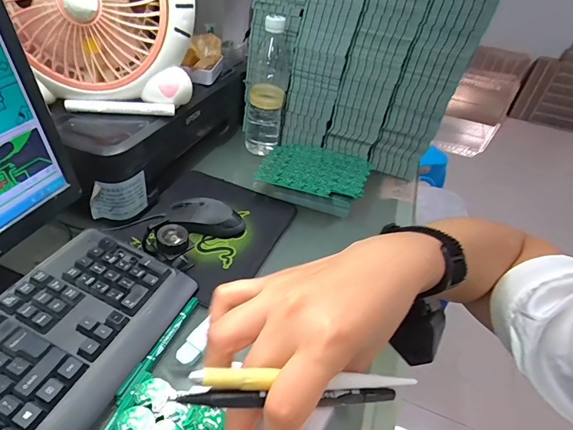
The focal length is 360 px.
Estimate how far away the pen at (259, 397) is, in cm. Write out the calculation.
Edge pixels: (172, 400), (395, 397)
Actual span parallel to the image plane ≈ 11.6 cm
Apparent span = √((395 - 172)² + (400 - 397)²) = 223 px
Distance from the camera = focal length · actual span / apparent span = 360 · 11.6 / 223 = 18.7 cm
